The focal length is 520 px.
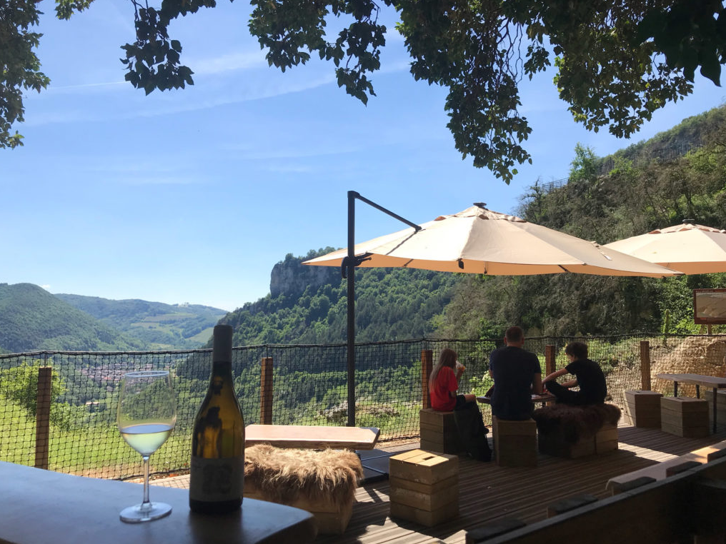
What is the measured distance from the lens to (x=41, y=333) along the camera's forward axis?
78.7 meters

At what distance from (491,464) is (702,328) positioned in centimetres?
980

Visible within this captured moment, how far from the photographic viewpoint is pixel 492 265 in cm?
655

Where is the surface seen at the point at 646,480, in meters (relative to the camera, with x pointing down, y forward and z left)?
(0.50, 1.25, -0.68)

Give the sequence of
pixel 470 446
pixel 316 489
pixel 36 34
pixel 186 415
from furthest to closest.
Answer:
1. pixel 36 34
2. pixel 186 415
3. pixel 470 446
4. pixel 316 489

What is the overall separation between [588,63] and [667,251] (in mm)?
2659

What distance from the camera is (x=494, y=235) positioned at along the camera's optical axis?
452 centimetres

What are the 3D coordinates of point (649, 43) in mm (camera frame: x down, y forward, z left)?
(-2638, 6008, -3316)

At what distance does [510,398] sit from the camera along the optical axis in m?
4.93

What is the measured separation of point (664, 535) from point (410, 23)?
5818 millimetres

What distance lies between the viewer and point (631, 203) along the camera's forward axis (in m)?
20.0

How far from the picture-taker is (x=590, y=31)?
20.5 feet

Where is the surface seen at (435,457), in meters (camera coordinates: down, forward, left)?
(1.30, 3.66, -0.51)

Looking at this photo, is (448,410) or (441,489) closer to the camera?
(441,489)

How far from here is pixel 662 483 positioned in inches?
45.4

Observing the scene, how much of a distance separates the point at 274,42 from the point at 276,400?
179 inches

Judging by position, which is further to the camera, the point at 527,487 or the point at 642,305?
the point at 642,305

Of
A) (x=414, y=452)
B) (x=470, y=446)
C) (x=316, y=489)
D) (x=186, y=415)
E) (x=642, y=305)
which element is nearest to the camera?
(x=316, y=489)

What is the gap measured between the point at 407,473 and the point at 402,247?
1919 millimetres

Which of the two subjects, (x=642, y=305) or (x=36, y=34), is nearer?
(x=36, y=34)

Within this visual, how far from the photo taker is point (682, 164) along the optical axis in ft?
64.2

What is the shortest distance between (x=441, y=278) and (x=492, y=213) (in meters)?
49.4

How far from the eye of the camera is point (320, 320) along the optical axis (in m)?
61.0
